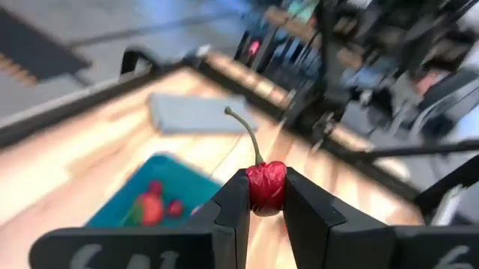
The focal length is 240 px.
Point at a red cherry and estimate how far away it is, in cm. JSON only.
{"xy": [266, 185], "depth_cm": 9.5}
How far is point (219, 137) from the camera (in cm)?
51.7
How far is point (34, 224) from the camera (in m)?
0.28
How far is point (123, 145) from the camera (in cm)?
40.6
